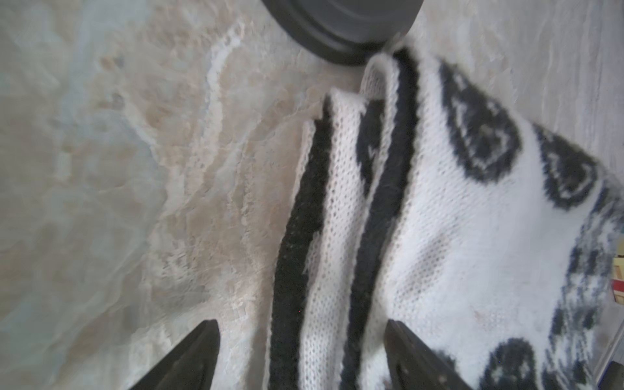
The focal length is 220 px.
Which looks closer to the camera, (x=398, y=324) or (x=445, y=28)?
(x=398, y=324)

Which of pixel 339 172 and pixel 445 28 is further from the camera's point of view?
pixel 445 28

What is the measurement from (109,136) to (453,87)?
0.492 ft

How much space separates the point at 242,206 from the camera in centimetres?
11.2

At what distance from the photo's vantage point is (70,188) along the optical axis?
0.282 ft

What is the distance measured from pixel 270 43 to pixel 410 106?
7.6 cm

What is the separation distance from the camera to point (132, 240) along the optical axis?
0.312ft

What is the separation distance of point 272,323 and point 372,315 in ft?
0.143

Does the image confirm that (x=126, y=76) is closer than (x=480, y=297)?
Yes

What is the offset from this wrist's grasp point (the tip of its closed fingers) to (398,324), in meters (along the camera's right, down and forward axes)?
(0.035, -0.005, -0.011)

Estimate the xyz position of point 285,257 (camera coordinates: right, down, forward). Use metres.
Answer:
(-0.009, 0.024, 0.095)

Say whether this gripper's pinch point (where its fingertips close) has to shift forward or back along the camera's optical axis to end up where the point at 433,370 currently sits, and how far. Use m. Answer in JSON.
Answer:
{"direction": "back", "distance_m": 0.033}

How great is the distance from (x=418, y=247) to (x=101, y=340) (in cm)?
14.0

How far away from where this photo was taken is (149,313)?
0.099 metres

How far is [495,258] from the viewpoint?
0.116 meters

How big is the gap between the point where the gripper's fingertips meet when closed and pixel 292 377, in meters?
0.024

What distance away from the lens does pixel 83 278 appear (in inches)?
3.52

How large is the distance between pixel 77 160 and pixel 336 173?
0.105m

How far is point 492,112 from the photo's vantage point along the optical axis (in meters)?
0.104

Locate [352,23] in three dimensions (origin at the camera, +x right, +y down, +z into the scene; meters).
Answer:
(0.024, -0.086, 0.115)

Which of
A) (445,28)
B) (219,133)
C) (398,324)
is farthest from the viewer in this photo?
(445,28)

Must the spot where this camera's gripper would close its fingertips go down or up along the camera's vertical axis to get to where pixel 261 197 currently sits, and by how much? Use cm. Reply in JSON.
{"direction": "up", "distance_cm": 5.1}

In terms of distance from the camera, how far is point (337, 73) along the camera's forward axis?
0.127 meters

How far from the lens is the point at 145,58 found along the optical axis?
0.093 metres

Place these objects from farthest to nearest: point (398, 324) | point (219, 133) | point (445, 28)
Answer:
point (445, 28) > point (219, 133) > point (398, 324)

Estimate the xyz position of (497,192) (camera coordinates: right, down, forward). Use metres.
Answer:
(0.092, -0.003, 0.105)

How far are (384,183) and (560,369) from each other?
0.209 meters
